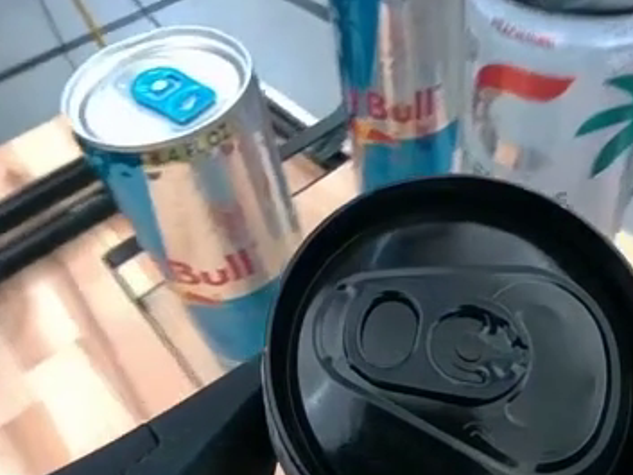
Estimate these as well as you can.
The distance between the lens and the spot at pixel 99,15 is 261.5 cm.
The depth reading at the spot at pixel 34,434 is 42.1 cm.
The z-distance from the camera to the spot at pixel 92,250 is 53.1 cm.
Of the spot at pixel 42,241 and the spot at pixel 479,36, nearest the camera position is the spot at pixel 479,36.
